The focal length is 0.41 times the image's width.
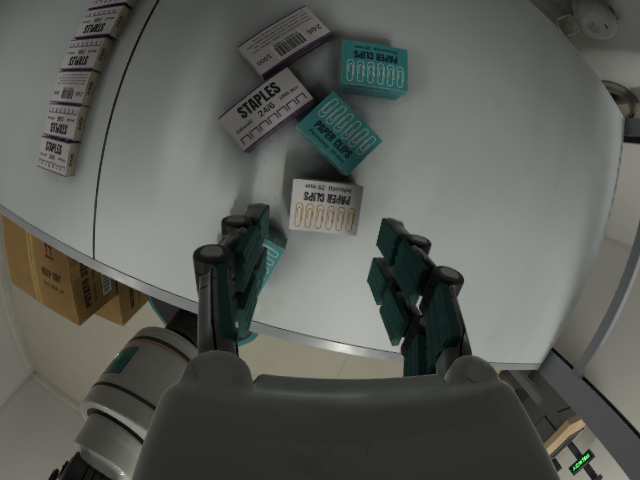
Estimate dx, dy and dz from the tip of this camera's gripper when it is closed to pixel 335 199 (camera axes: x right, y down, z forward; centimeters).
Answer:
(0.9, -4.1, 4.2)

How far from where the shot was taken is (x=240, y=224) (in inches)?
4.61

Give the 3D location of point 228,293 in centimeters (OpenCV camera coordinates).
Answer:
(-2.7, 1.6, 7.3)

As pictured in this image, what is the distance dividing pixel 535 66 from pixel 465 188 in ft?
0.66

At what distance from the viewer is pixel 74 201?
200 mm

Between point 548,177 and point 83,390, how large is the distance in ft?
10.52

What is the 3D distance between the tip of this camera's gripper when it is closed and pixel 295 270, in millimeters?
92

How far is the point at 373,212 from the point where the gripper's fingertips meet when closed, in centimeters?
9.6

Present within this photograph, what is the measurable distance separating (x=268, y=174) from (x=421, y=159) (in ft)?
0.44

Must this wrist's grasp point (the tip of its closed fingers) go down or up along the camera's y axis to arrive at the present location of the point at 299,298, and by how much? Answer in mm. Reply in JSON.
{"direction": "down", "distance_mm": 45}

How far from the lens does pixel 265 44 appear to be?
16.5cm

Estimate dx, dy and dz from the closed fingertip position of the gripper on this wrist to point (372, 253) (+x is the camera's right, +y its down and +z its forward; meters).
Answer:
(0.046, 0.001, 0.087)

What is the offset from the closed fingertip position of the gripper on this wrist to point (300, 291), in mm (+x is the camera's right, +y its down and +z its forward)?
(-20, 37, 94)

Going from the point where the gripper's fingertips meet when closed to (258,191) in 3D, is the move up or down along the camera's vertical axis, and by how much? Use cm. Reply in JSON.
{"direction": "up", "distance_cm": 5.2}

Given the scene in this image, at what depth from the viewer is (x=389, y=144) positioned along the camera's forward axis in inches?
8.23

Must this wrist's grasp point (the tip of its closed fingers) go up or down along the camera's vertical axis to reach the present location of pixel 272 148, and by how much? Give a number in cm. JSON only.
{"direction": "up", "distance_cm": 8.7}

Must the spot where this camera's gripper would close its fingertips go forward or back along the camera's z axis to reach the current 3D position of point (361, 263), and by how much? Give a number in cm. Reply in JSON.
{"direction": "forward", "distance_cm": 8.9}

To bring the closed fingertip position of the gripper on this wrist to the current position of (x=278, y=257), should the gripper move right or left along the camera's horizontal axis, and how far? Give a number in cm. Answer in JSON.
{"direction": "left", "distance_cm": 3.4}

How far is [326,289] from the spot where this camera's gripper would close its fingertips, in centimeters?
10.1

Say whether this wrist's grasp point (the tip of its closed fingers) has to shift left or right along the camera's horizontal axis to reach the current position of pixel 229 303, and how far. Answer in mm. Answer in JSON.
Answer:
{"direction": "left", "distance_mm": 27}
